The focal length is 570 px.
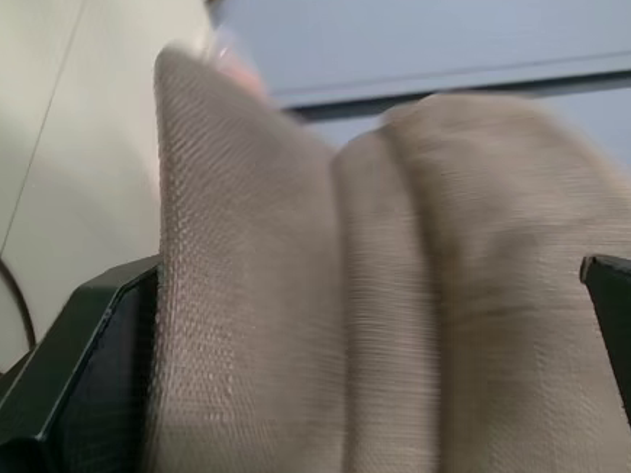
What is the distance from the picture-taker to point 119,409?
0.072 meters

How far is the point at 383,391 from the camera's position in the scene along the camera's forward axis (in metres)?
0.112

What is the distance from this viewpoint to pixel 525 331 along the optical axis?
0.356 ft

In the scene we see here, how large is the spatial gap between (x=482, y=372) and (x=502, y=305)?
0.013 metres

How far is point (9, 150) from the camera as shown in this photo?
328 mm

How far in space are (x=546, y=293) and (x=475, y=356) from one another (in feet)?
0.059

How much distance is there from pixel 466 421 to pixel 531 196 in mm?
53

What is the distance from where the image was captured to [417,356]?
0.380 feet

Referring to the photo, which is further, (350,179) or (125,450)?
(350,179)

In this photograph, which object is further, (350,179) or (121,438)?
(350,179)

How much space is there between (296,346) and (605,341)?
51 millimetres

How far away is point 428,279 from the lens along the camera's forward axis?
4.85 inches

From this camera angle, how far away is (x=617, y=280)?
9.4 cm

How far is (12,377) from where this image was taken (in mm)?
64

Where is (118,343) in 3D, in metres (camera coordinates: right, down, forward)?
(-0.025, 0.014, 0.072)

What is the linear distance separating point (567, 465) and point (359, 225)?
0.199 feet

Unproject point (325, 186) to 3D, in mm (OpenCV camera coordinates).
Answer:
(2, -11, 128)

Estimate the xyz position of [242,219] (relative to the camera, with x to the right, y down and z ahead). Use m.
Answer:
(-0.012, -0.003, 0.093)

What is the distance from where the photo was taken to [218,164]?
0.092 m

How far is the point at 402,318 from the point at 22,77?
0.333 m

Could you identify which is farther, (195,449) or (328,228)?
(328,228)
